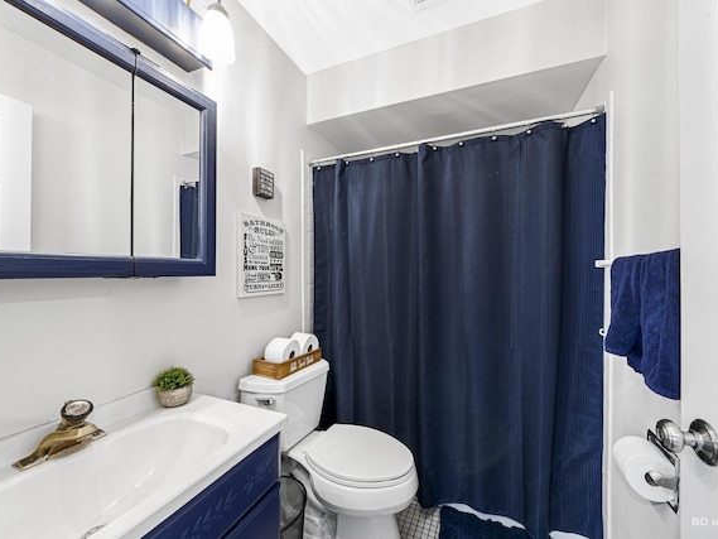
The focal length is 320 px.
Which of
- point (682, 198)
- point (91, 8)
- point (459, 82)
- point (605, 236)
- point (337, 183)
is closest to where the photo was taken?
point (682, 198)

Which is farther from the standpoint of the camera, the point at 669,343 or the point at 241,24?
the point at 241,24

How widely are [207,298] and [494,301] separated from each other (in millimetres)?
1222

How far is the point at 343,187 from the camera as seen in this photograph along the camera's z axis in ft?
5.75

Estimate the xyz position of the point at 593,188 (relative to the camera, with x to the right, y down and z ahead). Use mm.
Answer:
(956, -328, 1261)

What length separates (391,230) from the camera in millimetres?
1630

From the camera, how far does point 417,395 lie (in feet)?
5.23

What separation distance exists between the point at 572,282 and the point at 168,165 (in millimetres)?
1597

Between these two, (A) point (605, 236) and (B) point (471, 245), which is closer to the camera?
(A) point (605, 236)

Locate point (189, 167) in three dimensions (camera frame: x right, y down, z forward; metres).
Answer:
(-0.57, -0.34, 1.08)

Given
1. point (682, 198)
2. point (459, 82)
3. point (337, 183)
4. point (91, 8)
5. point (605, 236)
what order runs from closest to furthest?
point (682, 198), point (91, 8), point (605, 236), point (459, 82), point (337, 183)

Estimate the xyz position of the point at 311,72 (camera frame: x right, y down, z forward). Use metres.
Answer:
(-0.26, -1.09, 1.77)

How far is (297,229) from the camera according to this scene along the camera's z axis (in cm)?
171

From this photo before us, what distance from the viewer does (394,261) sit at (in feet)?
5.32

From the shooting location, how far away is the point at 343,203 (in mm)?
1761

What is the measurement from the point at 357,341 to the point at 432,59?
144cm

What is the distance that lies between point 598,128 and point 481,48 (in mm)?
610

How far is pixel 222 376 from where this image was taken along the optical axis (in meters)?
1.24

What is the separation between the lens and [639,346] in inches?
31.0

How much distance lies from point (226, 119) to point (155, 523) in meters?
1.27

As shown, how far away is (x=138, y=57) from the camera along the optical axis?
0.92m

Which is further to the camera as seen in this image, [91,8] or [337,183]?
[337,183]
